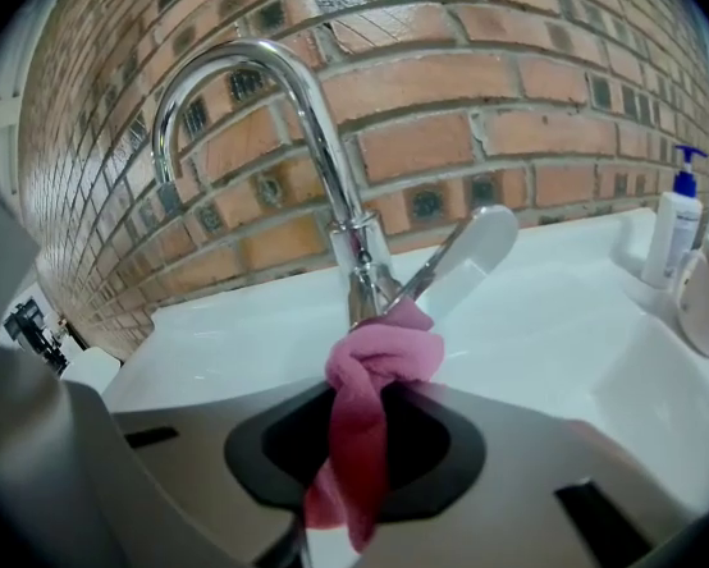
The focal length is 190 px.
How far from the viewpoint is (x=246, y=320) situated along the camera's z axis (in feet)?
0.812

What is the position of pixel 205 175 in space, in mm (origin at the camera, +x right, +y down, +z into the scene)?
(-183, -130, 181)

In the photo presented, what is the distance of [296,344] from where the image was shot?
0.204 meters

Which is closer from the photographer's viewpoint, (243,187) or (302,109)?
(302,109)

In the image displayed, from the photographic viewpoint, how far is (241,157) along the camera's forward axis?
170mm

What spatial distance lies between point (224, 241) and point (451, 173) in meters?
0.287

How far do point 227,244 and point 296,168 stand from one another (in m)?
0.144

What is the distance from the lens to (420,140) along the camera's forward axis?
0.495 ft

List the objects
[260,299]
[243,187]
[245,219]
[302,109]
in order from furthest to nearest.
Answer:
[260,299], [245,219], [243,187], [302,109]

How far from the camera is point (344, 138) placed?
0.157 meters

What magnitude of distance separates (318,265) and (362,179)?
0.378 feet

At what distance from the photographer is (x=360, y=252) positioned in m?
0.138

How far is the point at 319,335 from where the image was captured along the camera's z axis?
20.4cm

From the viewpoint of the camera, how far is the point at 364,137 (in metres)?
0.155

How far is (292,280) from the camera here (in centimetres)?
25.0

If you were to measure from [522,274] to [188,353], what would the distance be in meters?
0.473

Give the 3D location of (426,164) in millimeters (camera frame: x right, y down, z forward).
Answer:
(71, -117, 163)

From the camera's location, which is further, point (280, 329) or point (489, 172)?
point (280, 329)

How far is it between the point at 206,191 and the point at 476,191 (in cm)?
31.6

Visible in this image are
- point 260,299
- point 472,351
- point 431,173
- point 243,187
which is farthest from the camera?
point 260,299

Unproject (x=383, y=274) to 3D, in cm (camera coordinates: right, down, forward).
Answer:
(2.0, -0.7, 13.5)

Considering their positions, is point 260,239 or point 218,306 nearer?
point 260,239

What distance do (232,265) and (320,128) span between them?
0.230 meters
